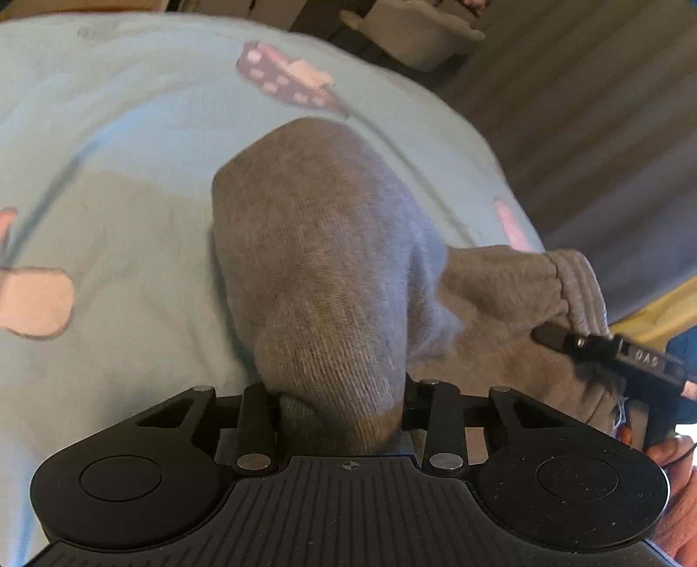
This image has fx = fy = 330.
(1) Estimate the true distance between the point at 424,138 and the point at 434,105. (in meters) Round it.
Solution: Straight line: 0.19 meters.
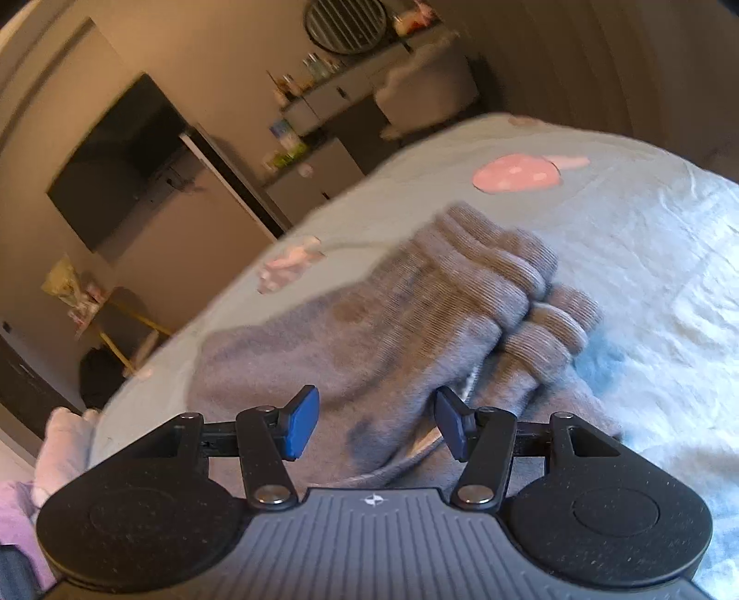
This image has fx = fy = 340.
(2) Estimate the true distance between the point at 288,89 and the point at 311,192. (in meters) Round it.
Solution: Straight line: 0.59 meters.
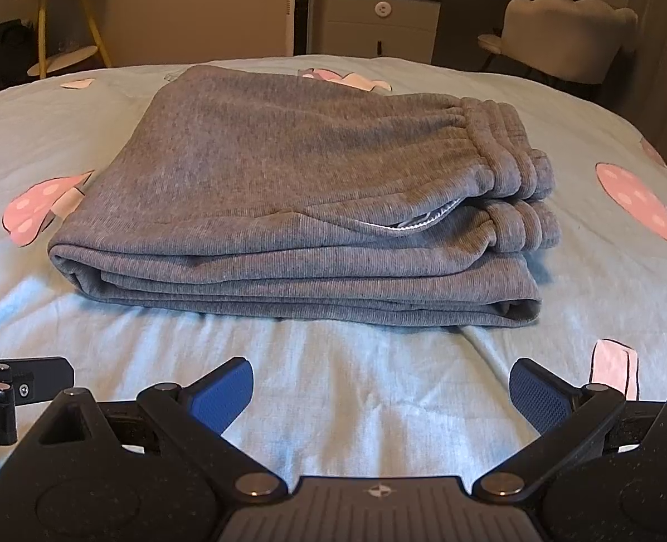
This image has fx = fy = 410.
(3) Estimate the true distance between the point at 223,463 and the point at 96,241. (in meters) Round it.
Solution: Straight line: 0.20 meters.
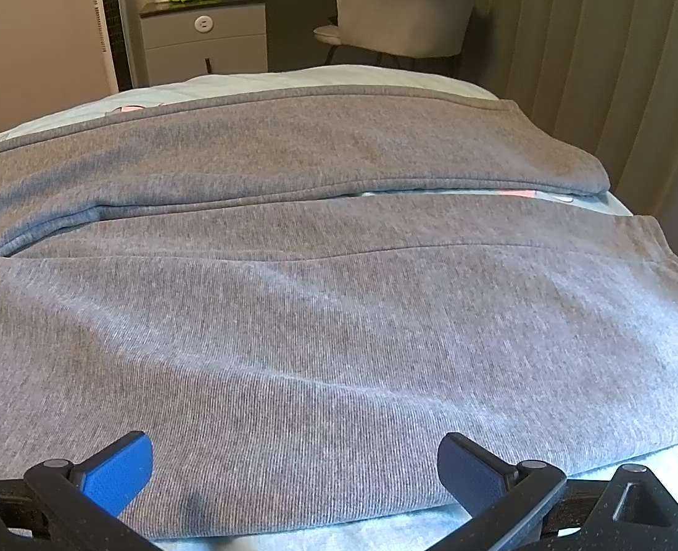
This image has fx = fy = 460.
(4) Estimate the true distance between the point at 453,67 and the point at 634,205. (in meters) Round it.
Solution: Straight line: 0.73 meters.
